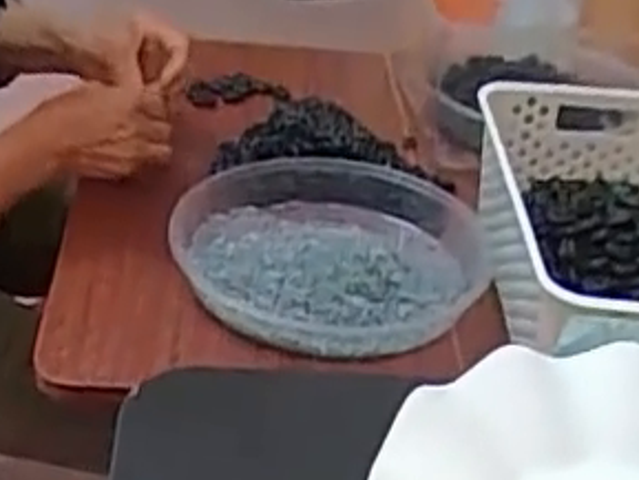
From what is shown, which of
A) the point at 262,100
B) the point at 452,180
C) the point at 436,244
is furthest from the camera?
the point at 262,100

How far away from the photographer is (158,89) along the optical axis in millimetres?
1187

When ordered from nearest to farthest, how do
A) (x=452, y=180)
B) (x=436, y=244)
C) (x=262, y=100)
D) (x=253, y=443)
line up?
(x=253, y=443) < (x=436, y=244) < (x=452, y=180) < (x=262, y=100)

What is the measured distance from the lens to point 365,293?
0.909 metres

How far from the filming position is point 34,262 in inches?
48.55

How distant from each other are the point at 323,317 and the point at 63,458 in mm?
383

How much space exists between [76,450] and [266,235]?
0.310 meters

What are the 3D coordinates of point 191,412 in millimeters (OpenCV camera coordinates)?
(-47, 63, 454)

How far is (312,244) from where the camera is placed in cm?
93.3

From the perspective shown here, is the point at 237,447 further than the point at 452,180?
No

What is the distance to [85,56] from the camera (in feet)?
4.096

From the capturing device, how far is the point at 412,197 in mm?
1062

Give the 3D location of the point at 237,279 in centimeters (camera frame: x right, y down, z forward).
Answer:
(-6.2, 3.0, 93.8)

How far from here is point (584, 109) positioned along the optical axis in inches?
40.29

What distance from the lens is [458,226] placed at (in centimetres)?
100.8

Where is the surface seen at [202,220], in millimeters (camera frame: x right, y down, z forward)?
(-96, -16, 1008)

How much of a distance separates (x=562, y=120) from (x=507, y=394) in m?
0.598

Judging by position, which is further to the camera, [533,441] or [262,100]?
[262,100]

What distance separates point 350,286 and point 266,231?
0.103 m

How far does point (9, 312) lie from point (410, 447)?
27.29 inches

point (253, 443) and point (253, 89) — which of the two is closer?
point (253, 443)

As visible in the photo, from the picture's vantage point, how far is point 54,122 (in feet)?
3.422

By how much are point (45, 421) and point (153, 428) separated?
69.1 cm
